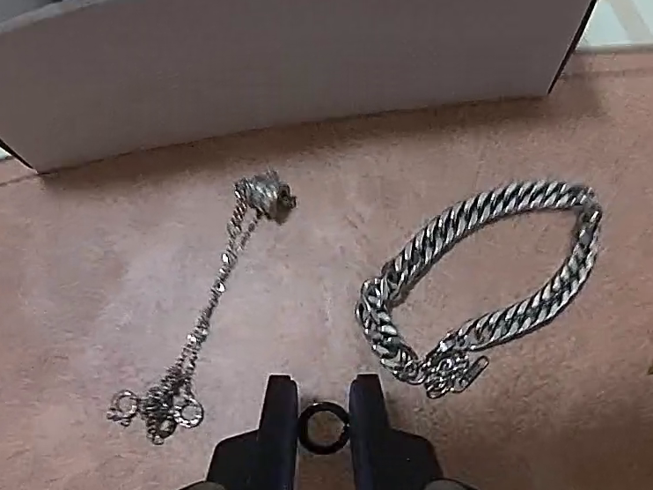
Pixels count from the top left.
### Estimate how far from the lens the box is. No need to be exact.
The distance between the lens and the box is 121 mm.

### how wide the jewelry at <449, 368> is? No need to be exact.
The span of the jewelry at <449, 368> from edge to edge is 41 mm.

### Where along the depth axis is the jewelry at <449, 368>, counting from the camera? No need to be exact.
By my estimate, the jewelry at <449, 368> is 138 mm from the camera.

